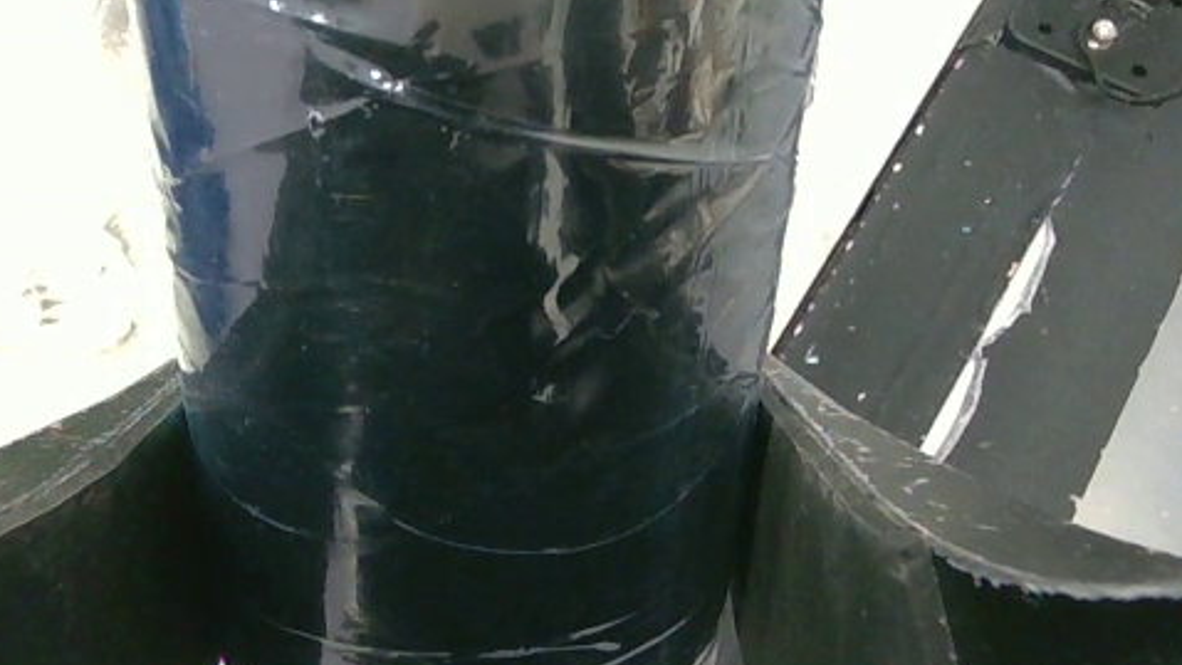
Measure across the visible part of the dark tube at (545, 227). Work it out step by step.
Physical span ≈ 6.0 cm
Endpoints: (171, 227), (782, 227)
Span in pixels = 782 - 171 = 611 px
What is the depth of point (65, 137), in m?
0.45
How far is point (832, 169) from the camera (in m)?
0.41
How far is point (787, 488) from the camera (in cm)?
10.4
